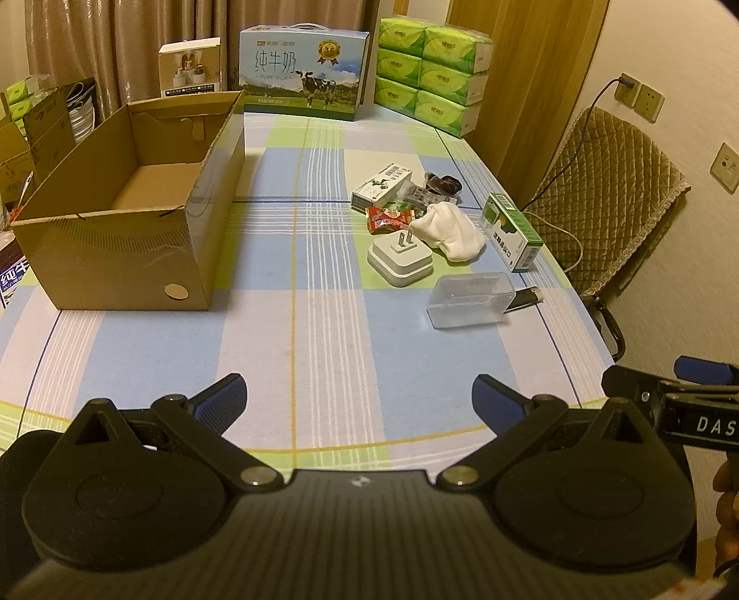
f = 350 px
will need to grip the white plug adapter at 400,261, how wide is it

71 mm.

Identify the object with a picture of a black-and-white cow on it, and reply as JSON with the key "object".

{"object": "milk carton case"}

Measure the green carton at 511,231 to the milk carton case at 303,72, straight line.

544 mm.

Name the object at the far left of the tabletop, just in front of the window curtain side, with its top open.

an open cardboard box

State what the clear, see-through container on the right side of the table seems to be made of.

clear plastic

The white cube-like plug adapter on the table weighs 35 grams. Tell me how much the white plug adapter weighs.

The white plug adapter weighs 35 grams.

Looking at this photo, what's the depth of the red snack packet at 388,218?

454 mm.

Compare the depth of the white-green box at 381,185 and the white cloth at 451,231. Which is farther?

The white-green box.

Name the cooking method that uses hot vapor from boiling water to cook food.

steaming

